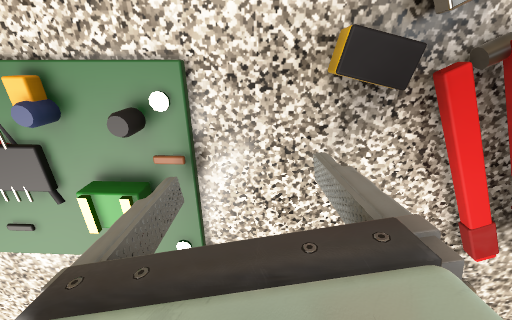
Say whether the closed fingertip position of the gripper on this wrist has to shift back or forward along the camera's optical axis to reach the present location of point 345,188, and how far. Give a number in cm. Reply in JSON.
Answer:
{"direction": "back", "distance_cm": 6.7}

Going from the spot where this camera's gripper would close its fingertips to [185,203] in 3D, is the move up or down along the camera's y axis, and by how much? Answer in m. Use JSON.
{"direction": "down", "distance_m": 0.027}

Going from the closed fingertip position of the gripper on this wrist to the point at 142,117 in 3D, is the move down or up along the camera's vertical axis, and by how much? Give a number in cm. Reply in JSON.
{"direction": "up", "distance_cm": 4.9}

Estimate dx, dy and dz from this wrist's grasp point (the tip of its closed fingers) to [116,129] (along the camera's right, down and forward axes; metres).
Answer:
(-0.095, -0.038, -0.019)

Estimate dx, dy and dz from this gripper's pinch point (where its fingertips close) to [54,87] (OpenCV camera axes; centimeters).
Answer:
(-15.1, -7.2, -0.8)

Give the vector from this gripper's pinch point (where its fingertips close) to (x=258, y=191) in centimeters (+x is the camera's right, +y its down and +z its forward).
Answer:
(1.0, 1.6, 3.5)

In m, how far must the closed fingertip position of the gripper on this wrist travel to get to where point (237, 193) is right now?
0.042

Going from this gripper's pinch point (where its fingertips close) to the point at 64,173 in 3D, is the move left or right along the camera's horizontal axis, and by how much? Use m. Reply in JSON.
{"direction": "left", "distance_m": 0.170}

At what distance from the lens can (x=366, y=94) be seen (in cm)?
17.9

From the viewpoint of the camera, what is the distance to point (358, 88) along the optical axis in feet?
0.582

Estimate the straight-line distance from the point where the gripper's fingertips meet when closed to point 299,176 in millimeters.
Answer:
55

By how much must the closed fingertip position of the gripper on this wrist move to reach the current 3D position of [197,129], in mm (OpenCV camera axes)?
(-44, -42, 12)

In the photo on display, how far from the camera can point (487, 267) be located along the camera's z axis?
247mm

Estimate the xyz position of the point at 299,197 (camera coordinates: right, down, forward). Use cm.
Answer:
(4.3, 3.7, 22.0)

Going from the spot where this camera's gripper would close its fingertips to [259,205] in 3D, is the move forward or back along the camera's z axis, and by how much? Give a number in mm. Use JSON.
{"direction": "forward", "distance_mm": 41}

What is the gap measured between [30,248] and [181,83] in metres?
0.261

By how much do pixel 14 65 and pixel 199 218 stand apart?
0.624 ft

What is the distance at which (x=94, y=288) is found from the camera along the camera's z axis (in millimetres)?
64

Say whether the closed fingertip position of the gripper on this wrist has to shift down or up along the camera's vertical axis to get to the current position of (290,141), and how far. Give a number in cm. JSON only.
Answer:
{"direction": "up", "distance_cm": 3.1}
